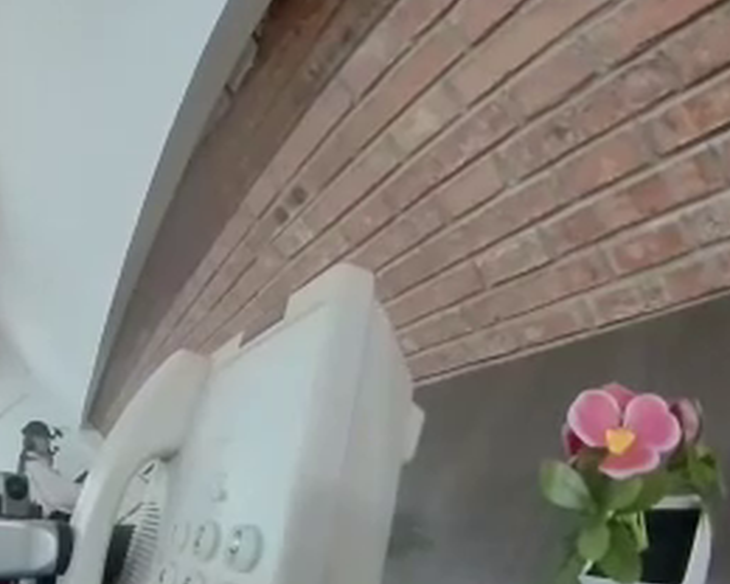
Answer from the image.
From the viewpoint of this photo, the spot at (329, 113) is 0.708 metres away.
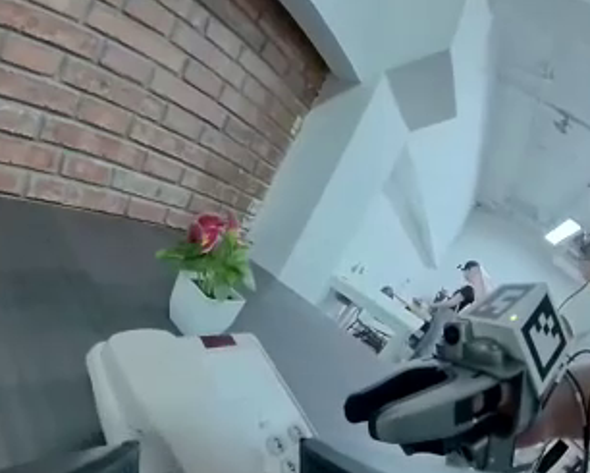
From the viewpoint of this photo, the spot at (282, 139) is 0.983 metres away.
